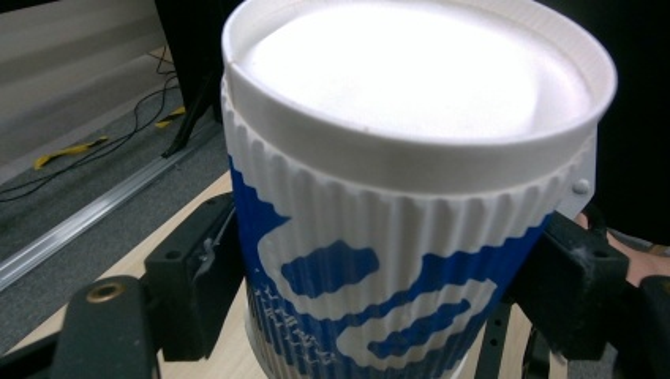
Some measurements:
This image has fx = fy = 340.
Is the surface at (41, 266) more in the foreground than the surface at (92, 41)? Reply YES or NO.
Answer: YES
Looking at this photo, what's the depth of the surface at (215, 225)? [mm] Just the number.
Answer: 79
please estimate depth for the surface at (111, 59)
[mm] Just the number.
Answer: 1503
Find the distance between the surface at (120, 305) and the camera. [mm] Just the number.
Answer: 60
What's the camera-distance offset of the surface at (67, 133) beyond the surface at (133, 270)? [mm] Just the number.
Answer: 1076
